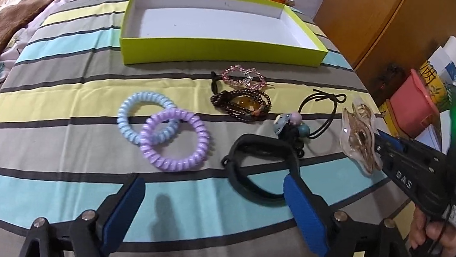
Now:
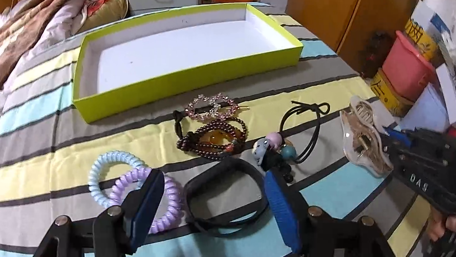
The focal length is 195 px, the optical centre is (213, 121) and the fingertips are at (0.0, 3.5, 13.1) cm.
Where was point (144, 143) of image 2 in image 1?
[180, 91]
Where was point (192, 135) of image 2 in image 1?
[227, 93]
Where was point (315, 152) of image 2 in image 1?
[324, 139]
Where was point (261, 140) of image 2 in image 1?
[283, 114]
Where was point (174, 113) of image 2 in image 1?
[211, 73]
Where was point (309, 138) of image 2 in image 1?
[320, 126]
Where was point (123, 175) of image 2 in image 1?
[155, 114]
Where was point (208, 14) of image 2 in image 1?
[248, 4]
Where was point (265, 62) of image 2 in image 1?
[293, 56]
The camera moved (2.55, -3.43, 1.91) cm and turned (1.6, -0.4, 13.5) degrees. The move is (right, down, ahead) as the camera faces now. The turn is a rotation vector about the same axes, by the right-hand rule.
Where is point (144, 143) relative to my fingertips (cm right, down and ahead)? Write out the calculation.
Same point in image 1: (180, 91)
Lens distortion: small
With the camera's turn undone = (180, 91) rotated by (-1.6, 0.4, -13.5) degrees = (176, 105)
Parallax in y = 105 - 143 = -38 px
Pixels from centre = 105 - 121 = -16 px
Depth = (focal length · move down - pixels from centre · move ahead) / parallax = (195 · (-3.43) - (-16) · 1.91) / (-38) = (-668.85 - (-30.56)) / (-38) = -638.29 / (-38) = 16.8 cm
Right of the camera ≈ -6.2 cm
Down from the camera ≈ 2.0 cm
From the fingertips = (right, down, depth) - fingertips = (-6.2, 2.0, 16.8) - (0.0, 3.5, 13.1) = (-6.2, -1.5, 3.7) cm
Would the fingertips close on that exact spot? no
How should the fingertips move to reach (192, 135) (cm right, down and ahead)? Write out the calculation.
Same point in image 1: (227, 93)
Lens distortion: small
With the camera's turn undone = (227, 93) rotated by (-1.6, 0.4, -13.5) degrees = (222, 96)
Parallax in y = 96 - 135 = -39 px
Pixels from centre = 96 - 121 = -25 px
Depth = (focal length · move down - pixels from centre · move ahead) / parallax = (195 · (-3.43) - (-25) · 1.91) / (-39) = (-668.85 - (-47.75)) / (-39) = -621.1 / (-39) = 15.9 cm
Right of the camera = (x - centre x) · depth / focal length = (192 - 213) · 15.9 / 195 = -1.7 cm
Down from the camera = (y - centre y) · depth / focal length = (135 - 121) · 15.9 / 195 = 1.1 cm
From the fingertips = (right, down, depth) - fingertips = (-1.7, 1.1, 15.9) - (0.0, 3.5, 13.1) = (-1.7, -2.4, 2.8) cm
Would the fingertips close on that exact spot? no
